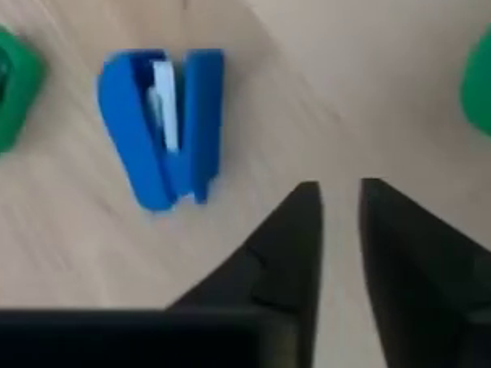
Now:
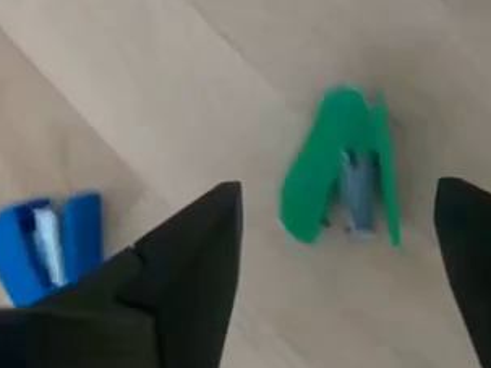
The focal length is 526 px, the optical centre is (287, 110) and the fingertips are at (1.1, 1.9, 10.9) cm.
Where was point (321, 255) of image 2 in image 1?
out of view
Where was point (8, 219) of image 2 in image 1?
[122, 68]
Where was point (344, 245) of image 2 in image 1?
out of view
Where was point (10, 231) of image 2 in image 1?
[124, 84]
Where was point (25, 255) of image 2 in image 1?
[139, 112]
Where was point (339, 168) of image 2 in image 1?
out of view
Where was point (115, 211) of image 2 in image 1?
[239, 75]
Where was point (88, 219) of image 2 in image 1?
[209, 81]
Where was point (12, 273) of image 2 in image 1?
[122, 129]
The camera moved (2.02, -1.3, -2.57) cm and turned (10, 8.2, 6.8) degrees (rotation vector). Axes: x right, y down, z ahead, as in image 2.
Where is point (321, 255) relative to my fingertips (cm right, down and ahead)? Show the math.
Match in image 1: out of view, so can't triangulate
Estimated depth ~ 14.1 cm
Right of the camera = (x - centre x) * depth / focal length = (321 - 287) * 14.1 / 526 = 0.9 cm
Down from the camera = (y - centre y) * depth / focal length = (255 - 110) * 14.1 / 526 = 3.9 cm
From the fingertips = (right, down, depth) - fingertips = (0.9, 3.9, 14.1) - (1.1, 1.9, 10.9) = (-0.2, 2.0, 3.2) cm
Between the fingers? no
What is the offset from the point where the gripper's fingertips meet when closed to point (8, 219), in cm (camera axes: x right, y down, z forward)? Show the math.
Match in image 1: (122, 68)
Lens distortion: small
Corrected for the turn = (122, 68) rotated by (-10, -8.2, -6.8) degrees = (35, 186)
Disparity in y = 186 - 219 = -33 px
Pixels from centre = 186 - 110 = 76 px
Depth = (focal length * move down - pixels from centre * move ahead) / disparity = (526 * (-1.3) - 76 * (-2.57)) / (-33) = (-683.8 - (-195.32)) / (-33) = -488.48 / (-33) = 14.8 cm
Right of the camera = (x - centre x) * depth / focal length = (8 - 287) * 14.8 / 526 = -7.9 cm
Down from the camera = (y - centre y) * depth / focal length = (219 - 110) * 14.8 / 526 = 3.1 cm
From the fingertips = (right, down, depth) - fingertips = (-7.9, 3.1, 14.8) - (1.1, 1.9, 10.9) = (-9.0, 1.2, 3.9) cm
Between the fingers? no
